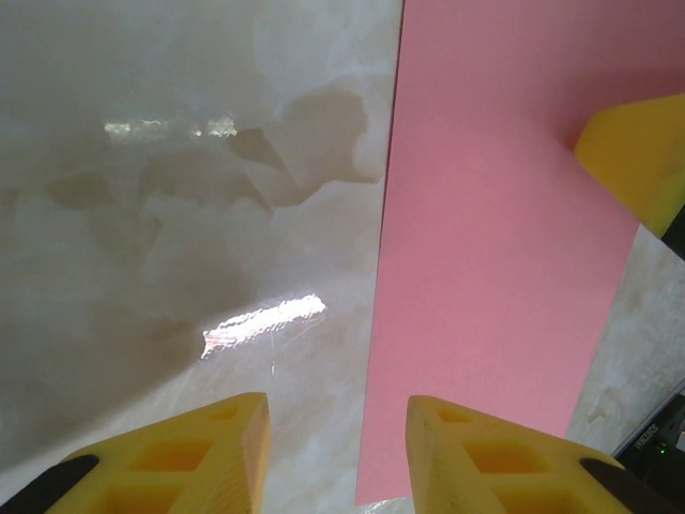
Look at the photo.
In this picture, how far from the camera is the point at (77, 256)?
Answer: 8.3cm
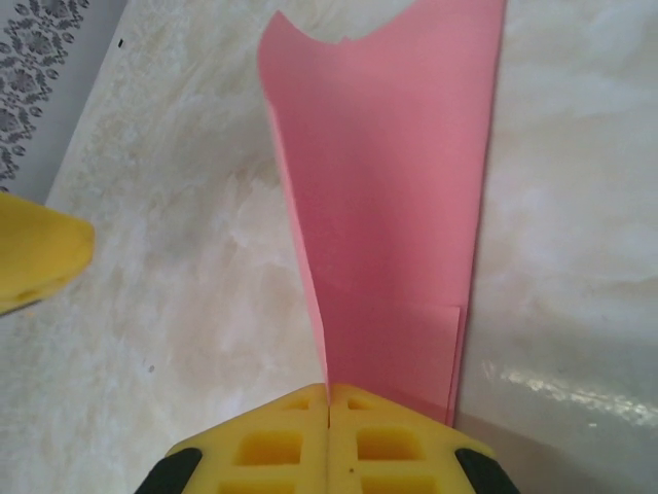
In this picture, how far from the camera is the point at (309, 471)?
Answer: 5.7cm
